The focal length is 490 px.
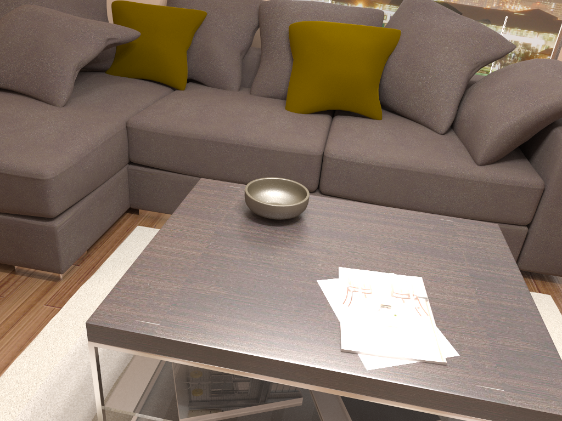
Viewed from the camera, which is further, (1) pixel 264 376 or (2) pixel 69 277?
(2) pixel 69 277

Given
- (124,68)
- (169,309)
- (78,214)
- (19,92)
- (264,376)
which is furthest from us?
(124,68)

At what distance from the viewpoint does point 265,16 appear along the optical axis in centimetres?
296

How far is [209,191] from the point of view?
1.78 meters

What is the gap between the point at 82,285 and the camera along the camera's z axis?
210cm

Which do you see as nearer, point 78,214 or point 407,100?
point 78,214

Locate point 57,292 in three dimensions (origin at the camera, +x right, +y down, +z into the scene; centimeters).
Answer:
(-95, 35, 206)

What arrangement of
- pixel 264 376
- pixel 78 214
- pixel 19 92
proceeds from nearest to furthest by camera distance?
pixel 264 376, pixel 78 214, pixel 19 92

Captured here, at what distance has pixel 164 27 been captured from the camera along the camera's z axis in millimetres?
2947

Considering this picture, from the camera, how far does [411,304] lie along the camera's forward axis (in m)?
1.28

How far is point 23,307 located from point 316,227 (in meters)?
1.25

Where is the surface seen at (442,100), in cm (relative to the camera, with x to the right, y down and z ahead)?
(85, -58, 255)

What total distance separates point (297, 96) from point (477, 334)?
5.94 feet

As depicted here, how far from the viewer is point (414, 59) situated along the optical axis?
8.71 ft

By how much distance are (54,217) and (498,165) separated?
2003 mm

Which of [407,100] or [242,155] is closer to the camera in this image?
[242,155]

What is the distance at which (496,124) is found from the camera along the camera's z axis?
222 cm

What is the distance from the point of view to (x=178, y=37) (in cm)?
297

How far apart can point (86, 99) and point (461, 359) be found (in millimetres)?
2218

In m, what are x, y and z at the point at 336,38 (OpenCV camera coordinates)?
(0.30, -0.95, 2.68)

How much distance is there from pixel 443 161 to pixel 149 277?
5.07 ft

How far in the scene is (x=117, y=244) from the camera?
242 centimetres

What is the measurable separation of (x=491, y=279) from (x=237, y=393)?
0.80 metres
